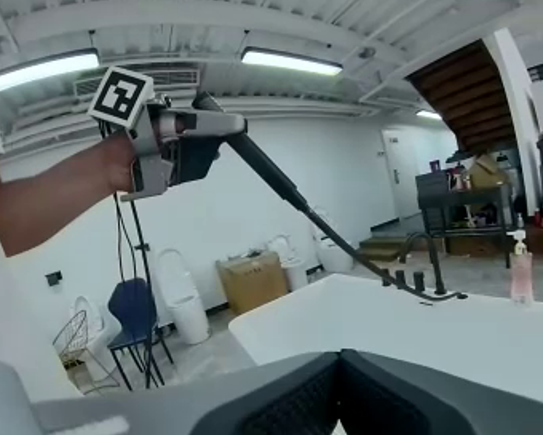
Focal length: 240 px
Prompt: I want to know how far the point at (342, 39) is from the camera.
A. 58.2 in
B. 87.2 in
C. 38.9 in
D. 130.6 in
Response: B.

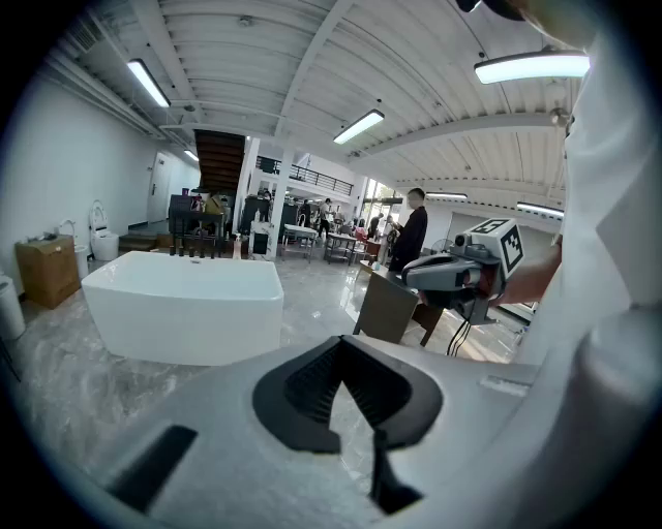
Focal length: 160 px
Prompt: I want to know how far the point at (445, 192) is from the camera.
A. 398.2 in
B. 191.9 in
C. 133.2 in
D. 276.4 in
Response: C.

